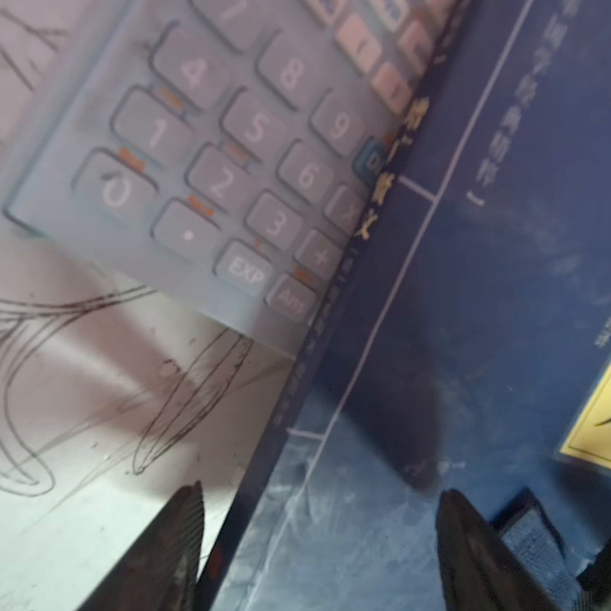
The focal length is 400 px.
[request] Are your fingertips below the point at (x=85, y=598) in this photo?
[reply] No.
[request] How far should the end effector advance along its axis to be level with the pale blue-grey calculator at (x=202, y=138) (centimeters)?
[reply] 0.8 cm or so.
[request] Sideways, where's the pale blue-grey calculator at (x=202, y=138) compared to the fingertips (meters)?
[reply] About 0.020 m left, I think.
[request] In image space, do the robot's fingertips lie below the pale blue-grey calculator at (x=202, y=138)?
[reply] Yes.
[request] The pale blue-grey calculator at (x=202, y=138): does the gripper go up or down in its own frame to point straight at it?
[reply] It's up.
